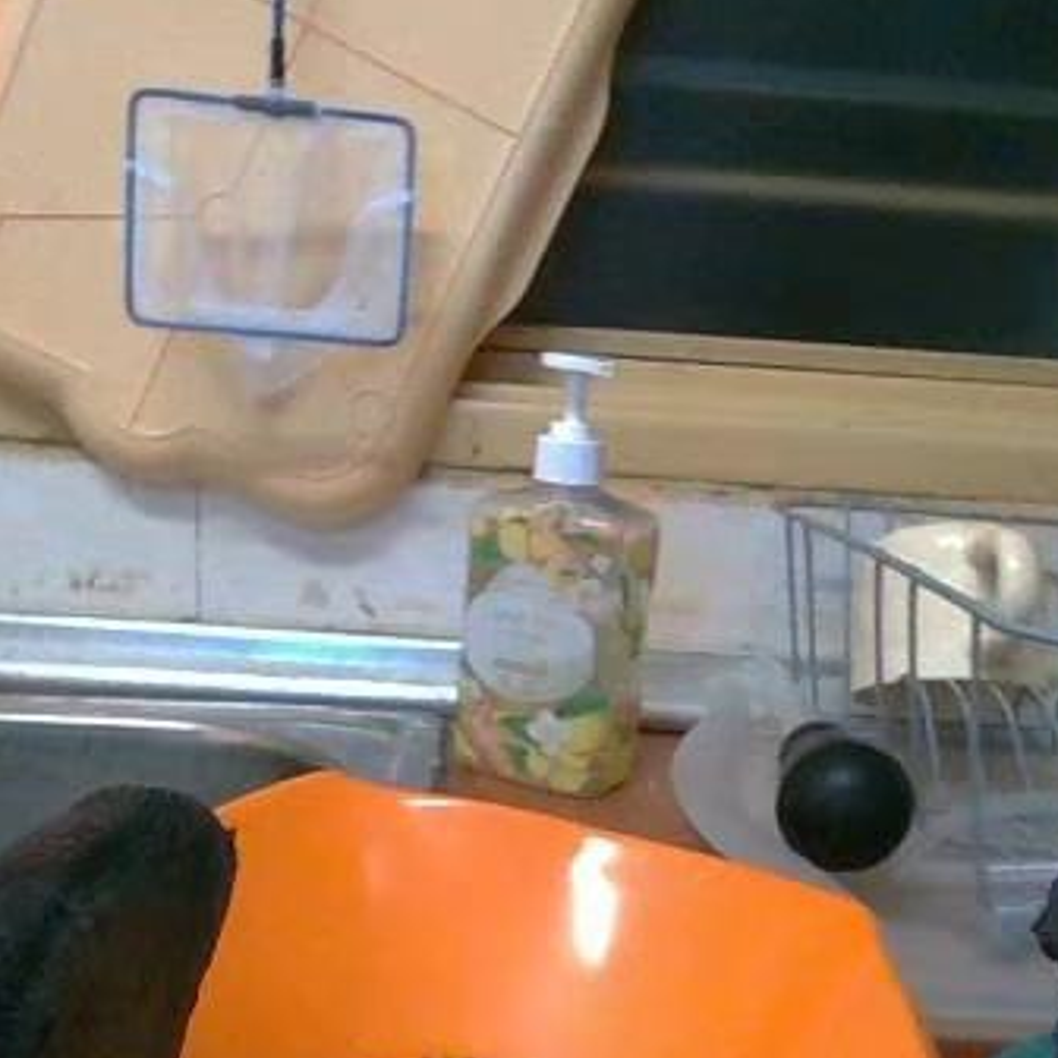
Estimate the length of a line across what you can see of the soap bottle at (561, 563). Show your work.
Physical span: about 17.8 cm
Edge pixels: (545, 789), (577, 356)
Span in the image = sqrt((577 - 545)^2 + (789 - 356)^2) = 434 px
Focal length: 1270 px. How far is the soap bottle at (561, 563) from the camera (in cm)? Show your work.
Distance from the camera = focal length * physical span / span in the image = 1270 * 17.8 / 434 = 52.1 cm
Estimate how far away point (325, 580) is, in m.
0.649
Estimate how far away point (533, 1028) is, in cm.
32.5
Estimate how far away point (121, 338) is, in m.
0.603
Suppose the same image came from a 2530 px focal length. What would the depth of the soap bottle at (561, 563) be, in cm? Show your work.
Distance from the camera = focal length * physical span / span in the image = 2530 * 17.8 / 434 = 103.8 cm
